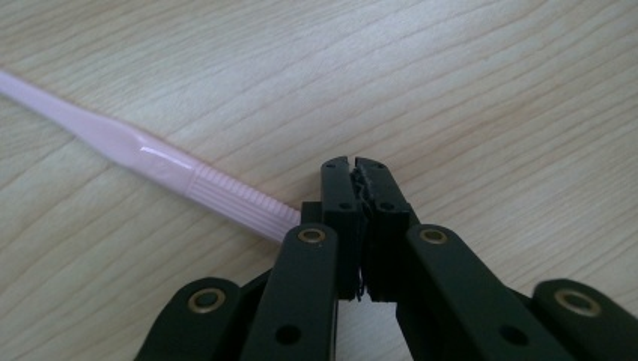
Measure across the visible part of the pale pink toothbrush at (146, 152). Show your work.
True size ≈ 1.2 cm
Endpoints: (137, 171), (153, 138)
Size in pixels = √((153 - 137)² + (171 - 138)²) = 37 px
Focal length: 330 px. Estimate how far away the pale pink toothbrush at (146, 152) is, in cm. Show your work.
Depth = focal length · true size / size in pixels = 330 · 1.2 / 37 = 10.7 cm
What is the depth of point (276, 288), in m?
0.058
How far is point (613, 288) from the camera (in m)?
0.128
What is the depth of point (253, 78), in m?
0.106
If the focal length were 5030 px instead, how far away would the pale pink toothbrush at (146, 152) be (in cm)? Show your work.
Depth = focal length · true size / size in pixels = 5030 · 1.2 / 37 = 163.1 cm
